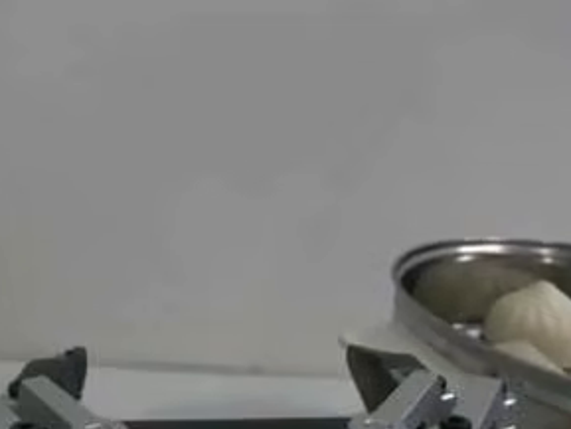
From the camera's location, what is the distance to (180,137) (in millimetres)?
680

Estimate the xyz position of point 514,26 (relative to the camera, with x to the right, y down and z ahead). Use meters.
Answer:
(0.230, -0.192, 0.701)

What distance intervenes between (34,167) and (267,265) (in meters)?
0.277

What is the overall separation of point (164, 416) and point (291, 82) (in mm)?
364

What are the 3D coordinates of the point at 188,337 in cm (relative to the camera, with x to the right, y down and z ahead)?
(-11.3, 14.0, 73.9)

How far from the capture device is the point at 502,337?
523 mm

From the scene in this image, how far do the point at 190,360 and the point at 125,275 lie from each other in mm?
127

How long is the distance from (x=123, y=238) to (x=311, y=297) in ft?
0.726

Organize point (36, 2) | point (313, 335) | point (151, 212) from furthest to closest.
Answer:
point (313, 335) → point (151, 212) → point (36, 2)

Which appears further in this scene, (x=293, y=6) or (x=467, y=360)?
(x=293, y=6)

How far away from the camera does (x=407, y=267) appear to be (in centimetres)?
48.5

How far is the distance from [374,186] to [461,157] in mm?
97

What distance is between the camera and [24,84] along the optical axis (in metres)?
0.642

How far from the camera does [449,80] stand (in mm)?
706

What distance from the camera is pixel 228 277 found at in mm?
728

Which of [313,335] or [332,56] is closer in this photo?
[332,56]

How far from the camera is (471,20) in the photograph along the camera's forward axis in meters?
0.693

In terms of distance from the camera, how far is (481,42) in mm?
700

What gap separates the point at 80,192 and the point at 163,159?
0.098 meters

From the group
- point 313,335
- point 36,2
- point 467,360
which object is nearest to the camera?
point 467,360

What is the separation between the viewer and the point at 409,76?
0.699m

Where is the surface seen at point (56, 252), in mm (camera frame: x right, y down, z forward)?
(-254, 42, 692)

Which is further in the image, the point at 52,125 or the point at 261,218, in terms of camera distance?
the point at 261,218
